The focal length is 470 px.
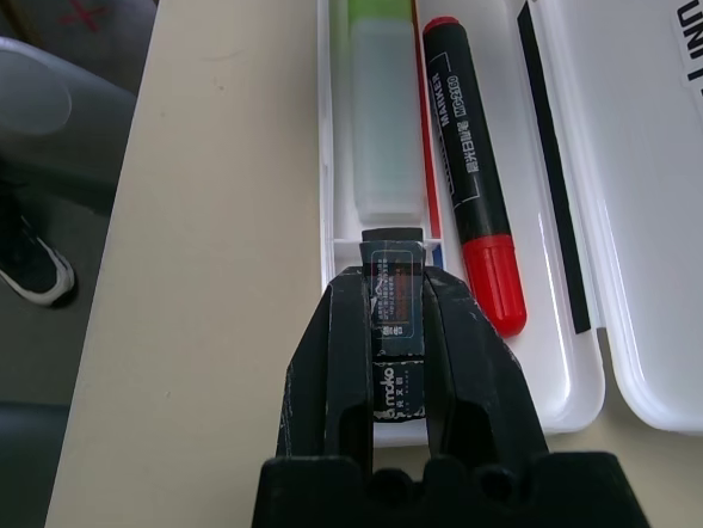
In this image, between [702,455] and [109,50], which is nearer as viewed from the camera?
[702,455]

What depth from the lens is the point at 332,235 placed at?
0.528ft

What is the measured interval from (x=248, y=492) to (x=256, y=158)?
0.367ft

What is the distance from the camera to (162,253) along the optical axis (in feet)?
0.522

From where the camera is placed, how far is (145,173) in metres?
0.167

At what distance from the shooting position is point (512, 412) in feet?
0.247

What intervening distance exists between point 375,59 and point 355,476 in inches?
6.09

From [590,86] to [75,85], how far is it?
32.4cm

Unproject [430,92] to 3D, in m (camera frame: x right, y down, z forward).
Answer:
(0.030, -0.065, 0.177)

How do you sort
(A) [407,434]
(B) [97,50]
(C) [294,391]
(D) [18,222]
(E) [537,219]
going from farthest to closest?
(B) [97,50], (D) [18,222], (E) [537,219], (A) [407,434], (C) [294,391]

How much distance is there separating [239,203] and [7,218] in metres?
0.861

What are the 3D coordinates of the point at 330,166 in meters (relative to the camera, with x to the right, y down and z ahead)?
(-0.008, -0.035, 0.170)

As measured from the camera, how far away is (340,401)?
0.076m

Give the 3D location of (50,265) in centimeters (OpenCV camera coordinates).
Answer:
(-53.8, 0.3, 84.0)

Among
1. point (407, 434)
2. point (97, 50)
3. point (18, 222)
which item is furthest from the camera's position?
point (97, 50)

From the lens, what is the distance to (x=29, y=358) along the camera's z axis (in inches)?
33.59

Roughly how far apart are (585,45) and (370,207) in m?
0.101

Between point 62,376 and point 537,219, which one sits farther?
point 62,376

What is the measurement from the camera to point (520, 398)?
7.8cm

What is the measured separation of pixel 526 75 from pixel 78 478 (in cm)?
21.0

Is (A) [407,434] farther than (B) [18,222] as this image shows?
No

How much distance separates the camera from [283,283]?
16.0 cm

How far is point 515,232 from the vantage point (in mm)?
167
